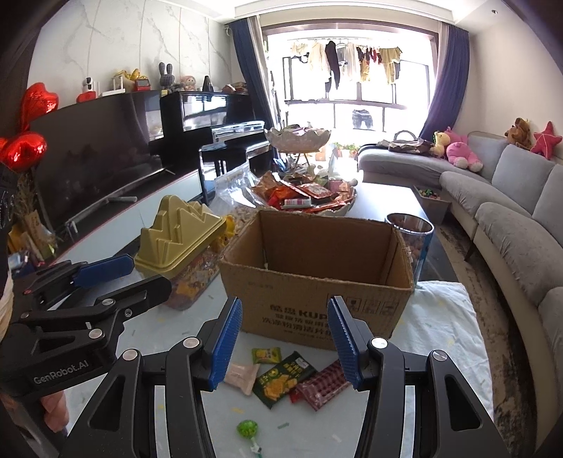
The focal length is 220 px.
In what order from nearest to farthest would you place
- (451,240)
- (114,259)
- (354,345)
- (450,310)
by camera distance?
(354,345)
(114,259)
(450,310)
(451,240)

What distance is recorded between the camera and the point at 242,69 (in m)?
2.100

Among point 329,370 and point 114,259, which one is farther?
point 329,370

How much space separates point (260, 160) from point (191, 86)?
1174 millimetres

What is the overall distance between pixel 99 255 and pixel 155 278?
1.235 meters

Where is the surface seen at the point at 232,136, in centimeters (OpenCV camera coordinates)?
(-47.1, -95.0, 174.1)

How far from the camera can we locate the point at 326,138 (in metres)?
0.548

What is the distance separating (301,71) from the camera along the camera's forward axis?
123.78 inches

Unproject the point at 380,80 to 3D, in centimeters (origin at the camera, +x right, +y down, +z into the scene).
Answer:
(146.6, -249.0, 239.2)

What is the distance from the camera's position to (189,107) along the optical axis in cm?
147.0

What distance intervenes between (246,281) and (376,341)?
202mm

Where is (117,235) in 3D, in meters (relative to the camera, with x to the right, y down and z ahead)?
(-0.986, -0.044, 1.001)

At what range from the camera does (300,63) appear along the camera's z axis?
110.36 inches

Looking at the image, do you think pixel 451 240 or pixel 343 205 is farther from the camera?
pixel 451 240

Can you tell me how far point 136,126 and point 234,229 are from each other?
5.045 ft

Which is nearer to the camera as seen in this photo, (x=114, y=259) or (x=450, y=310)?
(x=114, y=259)

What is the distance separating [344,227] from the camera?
33.9cm

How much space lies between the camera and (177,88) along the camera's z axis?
4.727 ft

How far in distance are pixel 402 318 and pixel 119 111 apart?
74.03 inches

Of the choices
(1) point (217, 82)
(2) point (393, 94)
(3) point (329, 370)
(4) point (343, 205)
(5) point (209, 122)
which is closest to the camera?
(3) point (329, 370)

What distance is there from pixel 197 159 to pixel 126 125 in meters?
0.688

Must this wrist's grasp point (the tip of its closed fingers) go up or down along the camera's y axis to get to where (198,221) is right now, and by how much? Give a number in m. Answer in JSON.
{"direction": "up", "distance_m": 0.080}

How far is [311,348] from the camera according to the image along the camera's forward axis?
304 mm

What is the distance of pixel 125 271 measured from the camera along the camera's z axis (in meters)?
0.150

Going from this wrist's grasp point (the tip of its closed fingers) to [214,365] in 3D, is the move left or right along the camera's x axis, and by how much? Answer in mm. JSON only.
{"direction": "left", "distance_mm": 27}

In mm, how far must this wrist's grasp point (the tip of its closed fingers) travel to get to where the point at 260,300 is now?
150

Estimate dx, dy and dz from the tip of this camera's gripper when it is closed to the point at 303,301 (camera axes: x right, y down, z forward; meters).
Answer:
(0.021, 0.032, 0.118)
